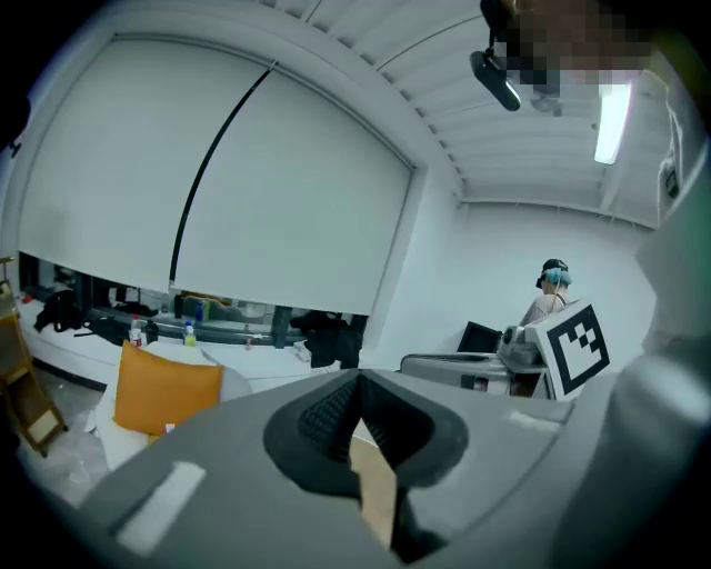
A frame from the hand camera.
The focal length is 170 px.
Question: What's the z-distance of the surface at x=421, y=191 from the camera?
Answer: Approximately 5.3 feet.

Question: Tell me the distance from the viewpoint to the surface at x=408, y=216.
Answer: Approximately 5.5 feet.

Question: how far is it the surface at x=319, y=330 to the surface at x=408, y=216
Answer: Approximately 5.0 feet.

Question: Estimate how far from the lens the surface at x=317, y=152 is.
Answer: Approximately 3.6 feet.

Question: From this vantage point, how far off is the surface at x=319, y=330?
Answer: Approximately 5.4 feet.

